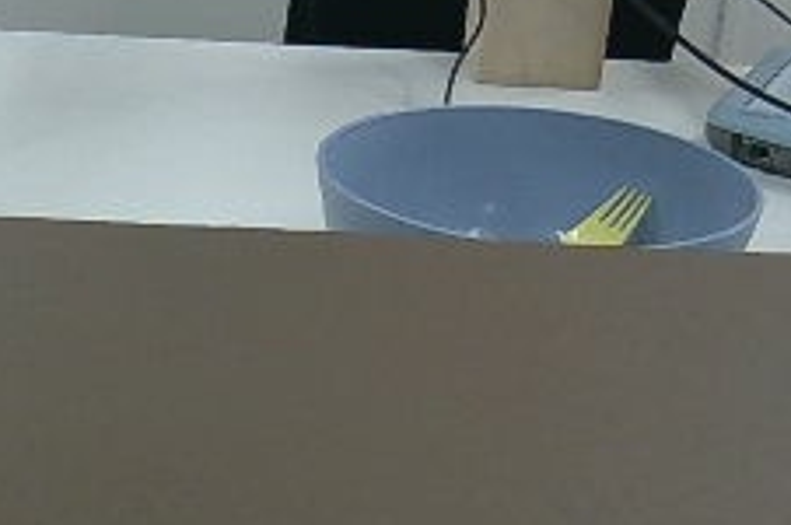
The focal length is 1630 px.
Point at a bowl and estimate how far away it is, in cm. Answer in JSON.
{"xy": [456, 169], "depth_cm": 79.4}
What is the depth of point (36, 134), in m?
1.038
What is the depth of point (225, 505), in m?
0.438
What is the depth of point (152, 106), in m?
1.103
